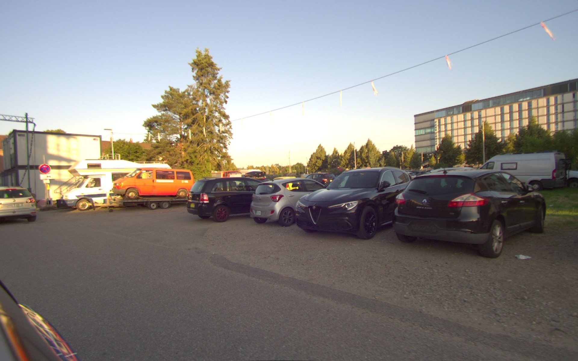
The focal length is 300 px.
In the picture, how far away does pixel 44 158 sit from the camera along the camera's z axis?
24.4 m

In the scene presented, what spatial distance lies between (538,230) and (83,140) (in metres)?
30.9

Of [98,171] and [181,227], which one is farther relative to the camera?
[98,171]

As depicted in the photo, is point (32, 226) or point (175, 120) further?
point (175, 120)

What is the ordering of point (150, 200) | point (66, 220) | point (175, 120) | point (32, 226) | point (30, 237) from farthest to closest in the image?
point (175, 120) > point (150, 200) > point (66, 220) > point (32, 226) > point (30, 237)

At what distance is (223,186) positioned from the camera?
11042mm

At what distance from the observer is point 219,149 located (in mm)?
43071

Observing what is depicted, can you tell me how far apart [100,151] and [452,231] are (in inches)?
1182

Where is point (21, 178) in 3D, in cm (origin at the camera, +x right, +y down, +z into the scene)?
(-2046, -6, 2335)

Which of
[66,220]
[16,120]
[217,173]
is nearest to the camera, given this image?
[66,220]

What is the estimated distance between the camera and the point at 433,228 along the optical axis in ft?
16.8

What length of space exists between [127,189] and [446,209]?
55.2 ft

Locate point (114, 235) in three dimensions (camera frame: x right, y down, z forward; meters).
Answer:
(-5.17, 1.65, 9.12)

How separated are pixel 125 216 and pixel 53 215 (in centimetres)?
476

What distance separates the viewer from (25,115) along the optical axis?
22478mm

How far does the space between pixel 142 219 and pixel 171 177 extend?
19.5ft

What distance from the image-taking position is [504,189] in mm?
5416

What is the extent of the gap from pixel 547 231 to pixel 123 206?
18369mm

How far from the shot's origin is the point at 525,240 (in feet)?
19.5

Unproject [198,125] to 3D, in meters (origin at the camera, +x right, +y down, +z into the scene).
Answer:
(-12.92, -7.90, 45.08)

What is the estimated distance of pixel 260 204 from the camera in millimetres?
9778

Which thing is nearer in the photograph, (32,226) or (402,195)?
(402,195)

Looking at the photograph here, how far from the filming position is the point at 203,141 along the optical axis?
45614 millimetres
